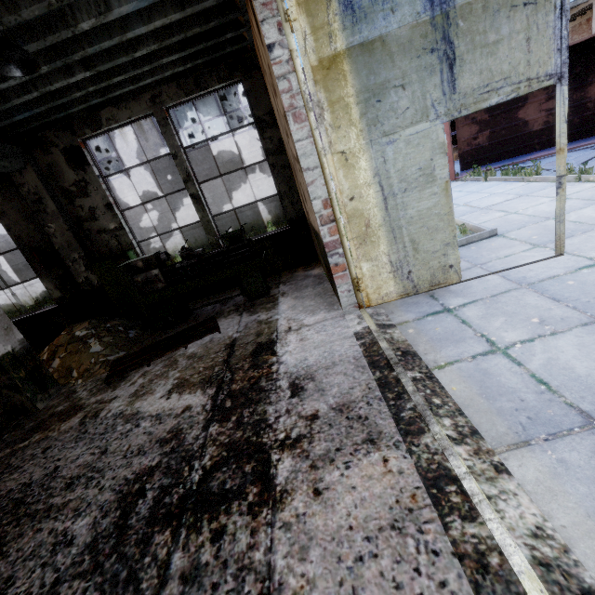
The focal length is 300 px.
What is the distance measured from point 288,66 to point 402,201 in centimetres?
204

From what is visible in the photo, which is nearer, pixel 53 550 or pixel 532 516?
pixel 532 516

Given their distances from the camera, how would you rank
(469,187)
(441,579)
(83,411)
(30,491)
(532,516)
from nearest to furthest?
(441,579) → (532,516) → (30,491) → (83,411) → (469,187)

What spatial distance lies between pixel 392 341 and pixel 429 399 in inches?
39.9

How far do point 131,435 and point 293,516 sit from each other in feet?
7.79

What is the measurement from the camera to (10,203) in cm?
670

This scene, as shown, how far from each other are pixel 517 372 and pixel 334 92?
137 inches

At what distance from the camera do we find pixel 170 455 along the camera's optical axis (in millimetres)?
2992

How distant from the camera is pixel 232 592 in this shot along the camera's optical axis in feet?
5.87

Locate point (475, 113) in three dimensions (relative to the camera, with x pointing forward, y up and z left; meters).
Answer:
(11.79, 7.28, -7.06)

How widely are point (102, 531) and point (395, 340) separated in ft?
10.9

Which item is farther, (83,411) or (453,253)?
(83,411)

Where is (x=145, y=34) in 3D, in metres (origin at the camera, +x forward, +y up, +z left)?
(4.46, 3.94, 2.28)

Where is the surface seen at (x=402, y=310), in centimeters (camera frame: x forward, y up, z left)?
(430, -18, -151)

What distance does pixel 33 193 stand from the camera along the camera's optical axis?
643 cm

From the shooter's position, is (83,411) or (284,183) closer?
(83,411)

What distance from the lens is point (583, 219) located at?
5.10 meters

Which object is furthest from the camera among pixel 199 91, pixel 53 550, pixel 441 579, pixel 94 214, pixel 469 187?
pixel 469 187

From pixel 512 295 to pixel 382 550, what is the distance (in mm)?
3386

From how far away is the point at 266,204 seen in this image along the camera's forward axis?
650 inches

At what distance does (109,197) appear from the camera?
22.2 feet

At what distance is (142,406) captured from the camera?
3.97 m

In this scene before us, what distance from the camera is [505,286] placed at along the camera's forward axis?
4.01 meters
